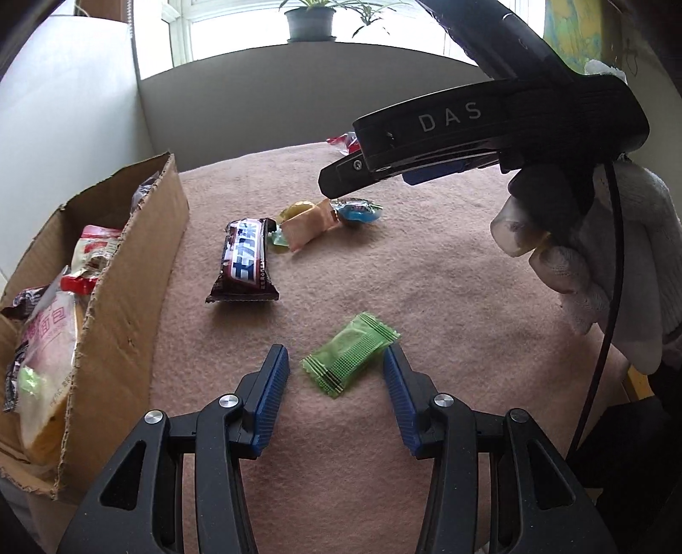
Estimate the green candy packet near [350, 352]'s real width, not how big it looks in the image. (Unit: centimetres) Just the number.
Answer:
2
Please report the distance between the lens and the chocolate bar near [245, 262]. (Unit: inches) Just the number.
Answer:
6
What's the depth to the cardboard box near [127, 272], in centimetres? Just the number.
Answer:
10
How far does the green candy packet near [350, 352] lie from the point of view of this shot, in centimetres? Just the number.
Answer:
12
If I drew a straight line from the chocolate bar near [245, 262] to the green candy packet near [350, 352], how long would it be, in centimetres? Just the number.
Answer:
8
